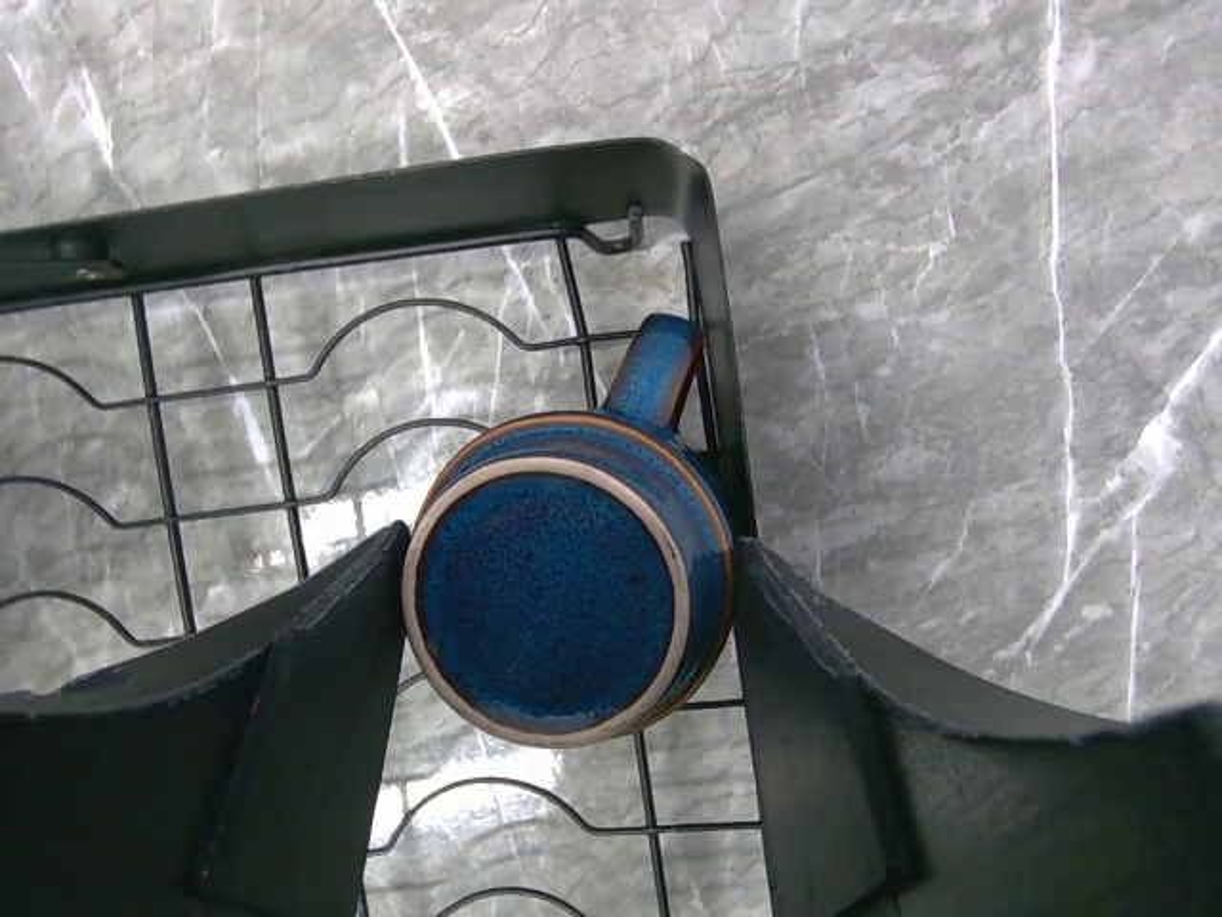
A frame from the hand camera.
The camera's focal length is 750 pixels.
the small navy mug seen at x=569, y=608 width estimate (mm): 59
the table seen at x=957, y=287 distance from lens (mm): 229
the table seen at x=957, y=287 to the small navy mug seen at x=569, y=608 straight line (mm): 174
